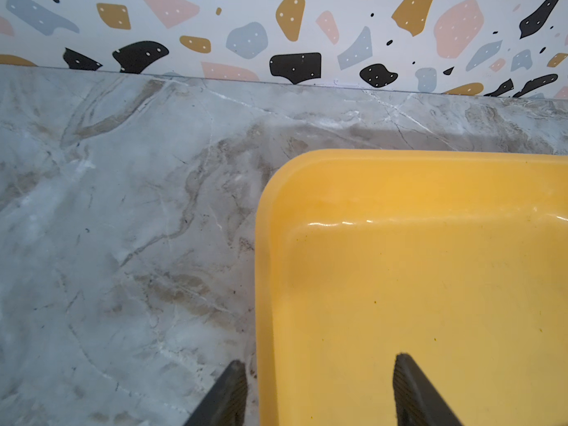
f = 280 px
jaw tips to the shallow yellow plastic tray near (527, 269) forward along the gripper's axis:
0.13 meters
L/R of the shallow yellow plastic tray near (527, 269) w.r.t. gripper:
right
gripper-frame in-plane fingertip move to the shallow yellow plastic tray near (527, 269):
right by 0.19 meters, down by 0.06 meters
